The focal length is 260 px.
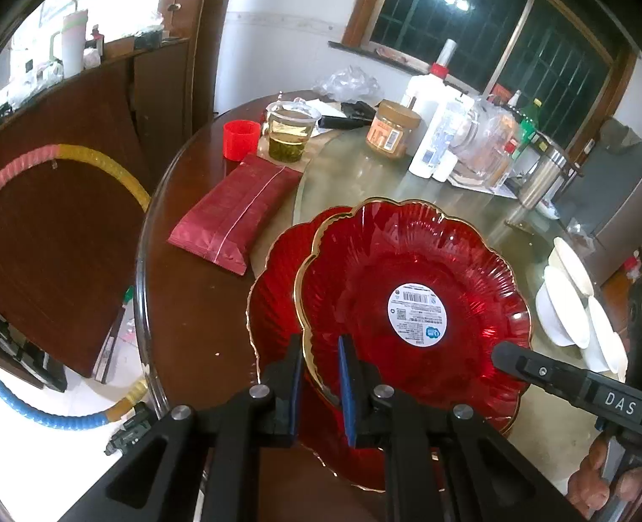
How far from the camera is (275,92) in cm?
140.4

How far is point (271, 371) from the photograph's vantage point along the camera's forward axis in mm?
91

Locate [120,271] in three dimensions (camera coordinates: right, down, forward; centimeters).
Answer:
(-80.0, 3.0, 81.3)

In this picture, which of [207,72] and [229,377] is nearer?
[229,377]

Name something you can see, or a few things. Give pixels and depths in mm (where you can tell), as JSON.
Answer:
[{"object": "red cup", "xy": [241, 139], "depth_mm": 314}, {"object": "glass turntable", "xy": [409, 185]}, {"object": "red packet", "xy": [235, 215], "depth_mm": 247}, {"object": "red glass plate", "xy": [413, 283]}, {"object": "jar", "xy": [390, 128], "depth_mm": 348}]

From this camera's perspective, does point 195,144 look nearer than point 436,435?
No

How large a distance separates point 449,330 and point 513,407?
0.237ft

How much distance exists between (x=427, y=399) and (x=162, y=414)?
183 millimetres

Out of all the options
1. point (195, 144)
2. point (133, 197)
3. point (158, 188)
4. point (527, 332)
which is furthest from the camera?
point (133, 197)

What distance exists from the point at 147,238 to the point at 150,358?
0.414 ft

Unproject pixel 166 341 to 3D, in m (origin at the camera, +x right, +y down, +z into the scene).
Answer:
(-0.123, 0.063, 0.174)

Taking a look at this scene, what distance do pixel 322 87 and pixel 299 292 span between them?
0.642 meters

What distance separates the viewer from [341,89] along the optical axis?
0.562 meters

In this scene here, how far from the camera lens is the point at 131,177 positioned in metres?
0.680

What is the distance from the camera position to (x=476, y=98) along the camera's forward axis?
418mm

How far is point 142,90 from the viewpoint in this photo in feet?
2.328

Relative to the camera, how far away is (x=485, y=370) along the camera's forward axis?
139 millimetres

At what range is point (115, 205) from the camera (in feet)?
2.322
